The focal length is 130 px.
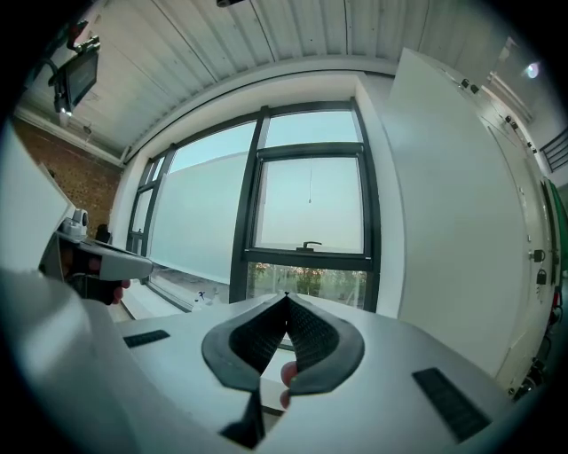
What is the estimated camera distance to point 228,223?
1063 millimetres

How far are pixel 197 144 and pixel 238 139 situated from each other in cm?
79.2

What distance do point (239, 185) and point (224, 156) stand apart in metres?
0.471

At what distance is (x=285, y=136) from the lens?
1130mm

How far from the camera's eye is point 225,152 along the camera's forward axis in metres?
1.275

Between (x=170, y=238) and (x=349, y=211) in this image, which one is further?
(x=170, y=238)

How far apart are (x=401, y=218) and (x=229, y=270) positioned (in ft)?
3.800

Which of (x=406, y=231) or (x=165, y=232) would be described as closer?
(x=406, y=231)

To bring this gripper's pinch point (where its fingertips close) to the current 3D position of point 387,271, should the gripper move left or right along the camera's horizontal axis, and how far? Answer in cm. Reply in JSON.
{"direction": "right", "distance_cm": 53.8}

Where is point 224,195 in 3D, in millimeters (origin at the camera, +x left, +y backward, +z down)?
(557, -1128, -291)

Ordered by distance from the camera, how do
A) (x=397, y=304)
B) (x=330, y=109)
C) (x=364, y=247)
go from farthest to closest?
(x=330, y=109) → (x=364, y=247) → (x=397, y=304)

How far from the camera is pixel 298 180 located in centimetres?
100.2

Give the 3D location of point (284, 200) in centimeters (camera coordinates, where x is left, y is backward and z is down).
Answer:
(1.6, -100.3, -20.4)

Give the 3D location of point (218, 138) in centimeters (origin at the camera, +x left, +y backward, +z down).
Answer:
(84.2, -137.4, -110.6)

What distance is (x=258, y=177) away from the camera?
1037 mm

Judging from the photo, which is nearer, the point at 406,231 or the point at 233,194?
the point at 406,231

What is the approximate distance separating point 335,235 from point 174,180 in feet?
6.822

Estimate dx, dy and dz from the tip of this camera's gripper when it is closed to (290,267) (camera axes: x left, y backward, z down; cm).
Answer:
(-3.6, -82.2, 23.1)

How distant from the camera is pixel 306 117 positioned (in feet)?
3.716

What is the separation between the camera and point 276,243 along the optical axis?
0.964 meters

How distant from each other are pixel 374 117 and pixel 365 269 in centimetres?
99.8

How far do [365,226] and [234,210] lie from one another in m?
0.984

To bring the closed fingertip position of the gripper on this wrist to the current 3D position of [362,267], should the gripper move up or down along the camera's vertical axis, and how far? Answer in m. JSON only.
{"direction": "down", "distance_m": 0.193}

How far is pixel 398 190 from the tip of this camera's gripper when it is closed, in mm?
689

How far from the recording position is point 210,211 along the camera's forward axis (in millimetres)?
1144

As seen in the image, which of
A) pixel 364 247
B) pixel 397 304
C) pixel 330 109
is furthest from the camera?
pixel 330 109

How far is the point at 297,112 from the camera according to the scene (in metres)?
1.176
